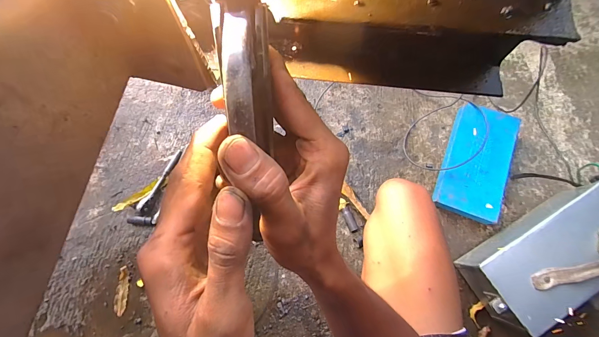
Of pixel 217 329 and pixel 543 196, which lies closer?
pixel 217 329

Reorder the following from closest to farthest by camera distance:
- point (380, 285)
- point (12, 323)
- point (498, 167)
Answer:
point (12, 323)
point (380, 285)
point (498, 167)

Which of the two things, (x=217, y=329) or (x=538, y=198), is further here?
(x=538, y=198)

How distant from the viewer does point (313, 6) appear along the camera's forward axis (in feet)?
0.638

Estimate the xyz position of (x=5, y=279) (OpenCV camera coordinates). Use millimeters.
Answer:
(-151, 57, 155)

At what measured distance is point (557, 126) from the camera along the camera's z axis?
33.88 inches

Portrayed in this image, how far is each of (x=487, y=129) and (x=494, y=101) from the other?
18.3 cm

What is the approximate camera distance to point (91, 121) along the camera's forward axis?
0.632 feet

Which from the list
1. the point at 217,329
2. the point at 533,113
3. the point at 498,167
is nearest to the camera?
the point at 217,329

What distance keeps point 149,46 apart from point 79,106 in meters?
0.061

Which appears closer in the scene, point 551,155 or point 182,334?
point 182,334

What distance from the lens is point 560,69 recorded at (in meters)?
0.938

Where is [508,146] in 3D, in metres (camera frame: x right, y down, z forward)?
(0.551, -0.058, 0.781)

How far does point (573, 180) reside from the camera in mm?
795

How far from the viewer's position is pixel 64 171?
7.04 inches

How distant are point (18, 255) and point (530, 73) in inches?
47.25

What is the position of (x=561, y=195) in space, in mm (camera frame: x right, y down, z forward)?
(726, 75, 822)

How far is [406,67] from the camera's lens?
265 millimetres

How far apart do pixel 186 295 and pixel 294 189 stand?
0.080m

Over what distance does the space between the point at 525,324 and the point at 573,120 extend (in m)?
0.641

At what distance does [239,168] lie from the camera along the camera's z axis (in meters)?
0.137

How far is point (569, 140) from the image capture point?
33.35 inches

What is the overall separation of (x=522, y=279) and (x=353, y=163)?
0.450 metres
